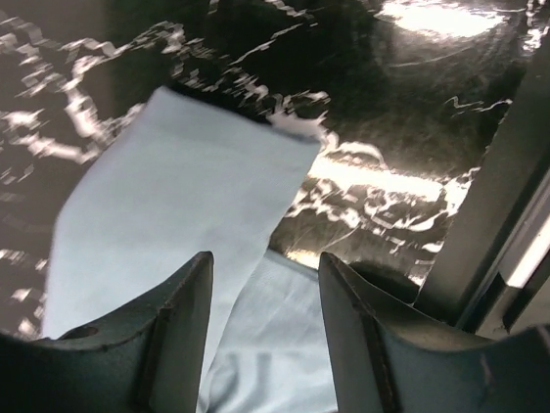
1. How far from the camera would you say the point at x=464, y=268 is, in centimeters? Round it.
22 cm
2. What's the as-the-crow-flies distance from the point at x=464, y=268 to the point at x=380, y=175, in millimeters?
80 mm
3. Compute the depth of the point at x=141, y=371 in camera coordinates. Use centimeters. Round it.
7 cm
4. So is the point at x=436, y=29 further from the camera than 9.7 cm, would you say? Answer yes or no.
yes
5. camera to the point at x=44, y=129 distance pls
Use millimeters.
216 mm
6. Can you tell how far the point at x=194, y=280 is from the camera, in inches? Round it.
5 in
